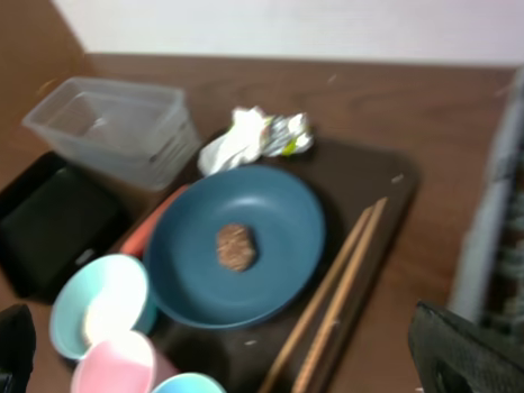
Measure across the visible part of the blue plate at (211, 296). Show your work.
Real size ≈ 20.0 cm
Edges: (149, 273), (323, 223)
Size in pixels = √((323 − 149)² + (273 − 223)²) = 181 px
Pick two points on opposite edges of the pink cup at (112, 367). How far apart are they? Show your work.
Real size ≈ 8.3 cm
Edges: (77, 367), (173, 367)
Size in pixels = 173 − 77 = 96 px
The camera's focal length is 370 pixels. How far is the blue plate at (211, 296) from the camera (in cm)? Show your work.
Depth = focal length × real size ÷ size in pixels = 370 × 20.0 ÷ 181 = 40.9 cm
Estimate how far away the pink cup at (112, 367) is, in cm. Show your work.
Depth = focal length × real size ÷ size in pixels = 370 × 8.3 ÷ 96 = 32.0 cm
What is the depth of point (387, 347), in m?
0.33
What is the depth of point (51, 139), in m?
0.63
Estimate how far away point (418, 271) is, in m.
0.36
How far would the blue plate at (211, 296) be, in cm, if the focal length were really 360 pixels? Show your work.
Depth = focal length × real size ÷ size in pixels = 360 × 20.0 ÷ 181 = 39.8 cm
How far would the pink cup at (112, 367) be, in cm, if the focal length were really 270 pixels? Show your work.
Depth = focal length × real size ÷ size in pixels = 270 × 8.3 ÷ 96 = 23.3 cm
